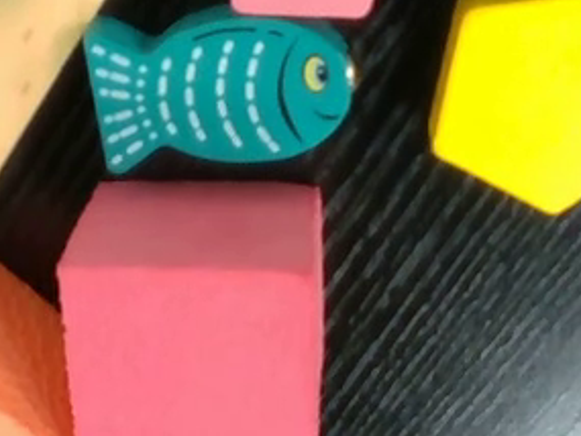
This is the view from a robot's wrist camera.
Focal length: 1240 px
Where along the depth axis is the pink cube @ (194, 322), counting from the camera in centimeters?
Maybe 17.7 cm.
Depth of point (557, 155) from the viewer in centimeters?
Approximately 18.9 cm.
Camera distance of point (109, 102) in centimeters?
Estimated at 19.0 cm.
